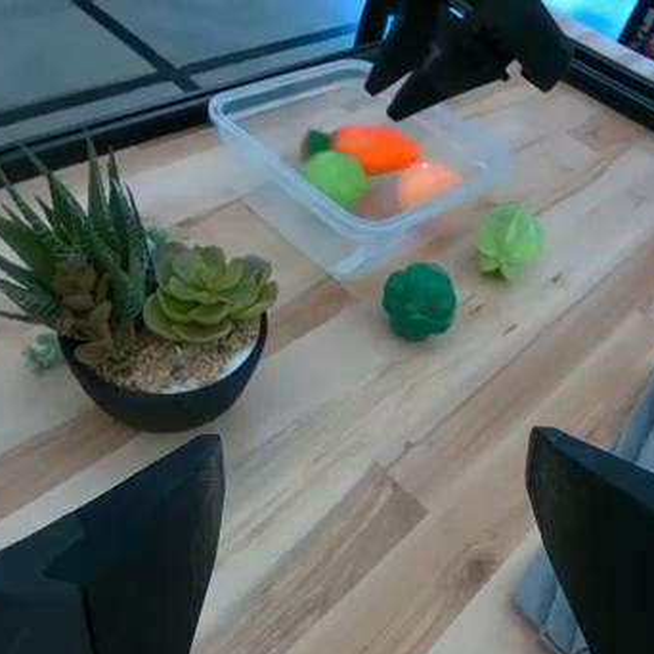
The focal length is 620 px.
**To grab the potted plant at (153, 305) from the side while staying clear of the orange carrot at (379, 146), approach from its left or right side, camera's view?**
Left.

**Loading items starting from the right side of the image, is the orange carrot at (379, 146) loaded after or before the potted plant at (153, 305)?**
Before.

**Taking the top-left corner as the origin, which would have the maximum y pixel coordinate, the potted plant at (153, 305) or the orange carrot at (379, 146)?**
The potted plant.

**If the gripper traveled in a straight line from the camera to each object, which trip would be shorter, the potted plant at (153, 305) or the orange carrot at (379, 146)?**
The potted plant.

**Moving straight from the camera at a steady speed, which of the potted plant at (153, 305) or the orange carrot at (379, 146) would be reached sooner?**
The potted plant.

